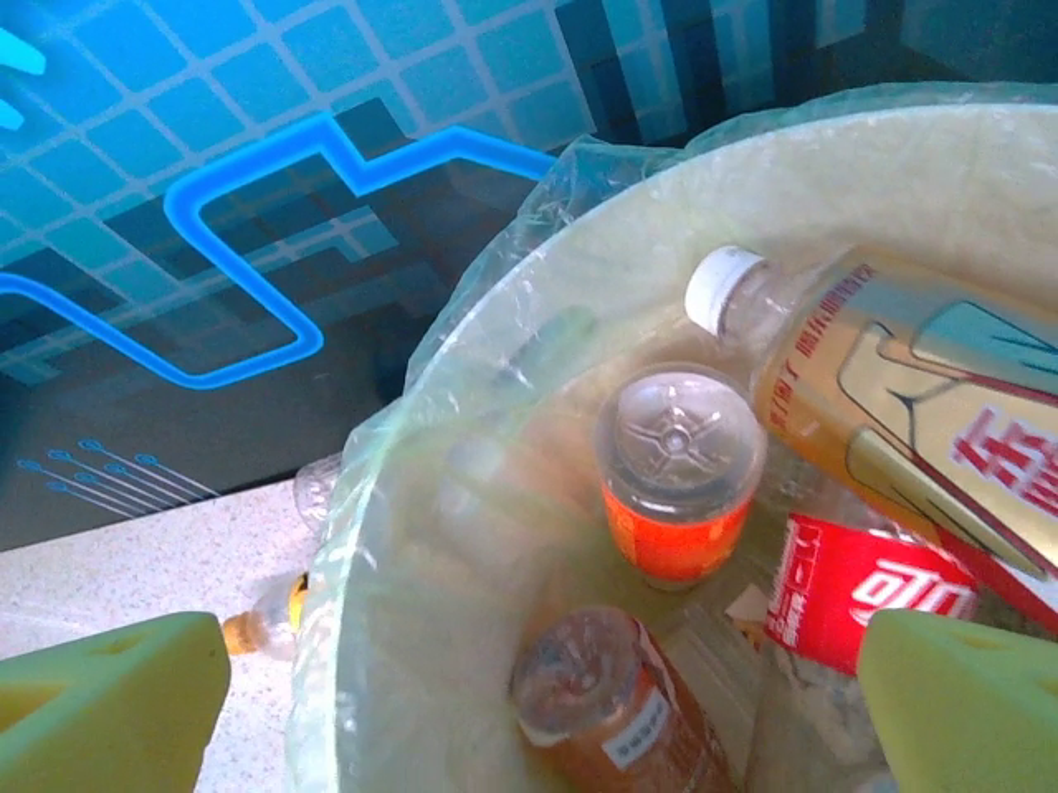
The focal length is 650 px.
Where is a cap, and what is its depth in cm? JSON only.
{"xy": [729, 263], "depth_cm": 21.4}
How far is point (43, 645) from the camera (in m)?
0.63
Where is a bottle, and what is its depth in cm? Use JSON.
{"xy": [905, 379], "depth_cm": 15.6}
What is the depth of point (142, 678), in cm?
7.5
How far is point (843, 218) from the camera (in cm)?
20.6
